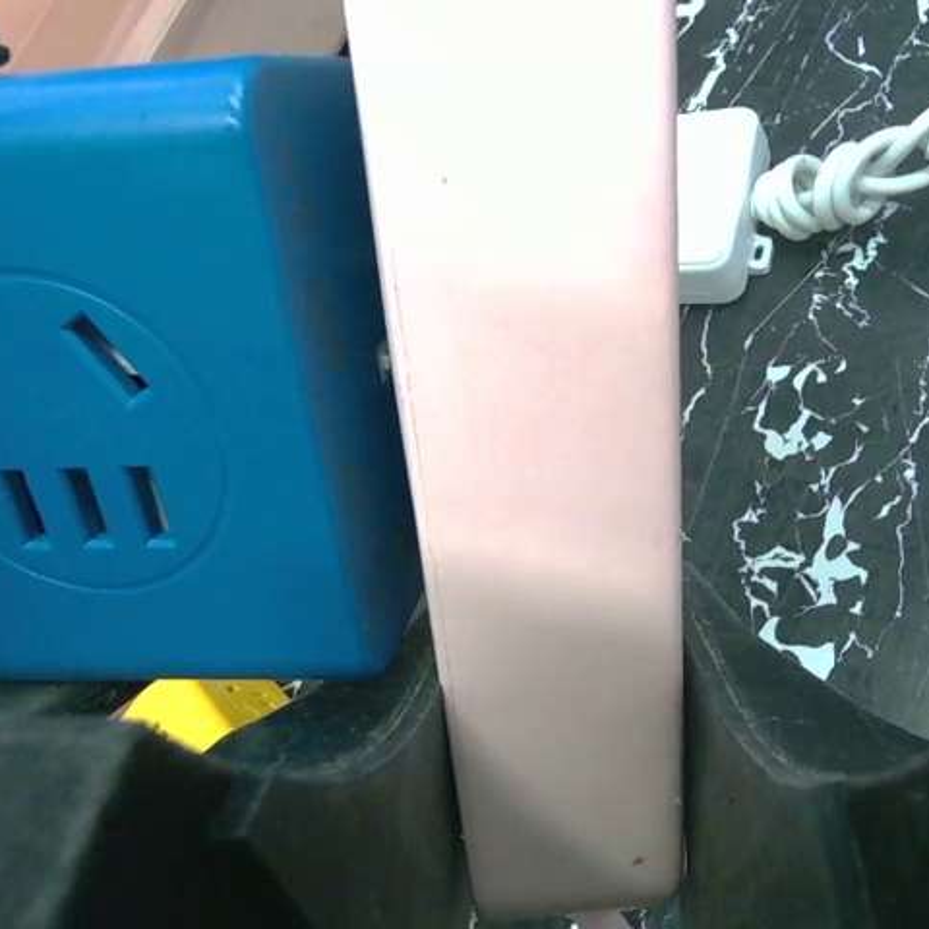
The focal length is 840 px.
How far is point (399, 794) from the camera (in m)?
0.076
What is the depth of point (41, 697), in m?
0.090
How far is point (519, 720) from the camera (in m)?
0.092
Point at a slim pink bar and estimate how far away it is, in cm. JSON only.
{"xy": [515, 88], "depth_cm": 6.9}
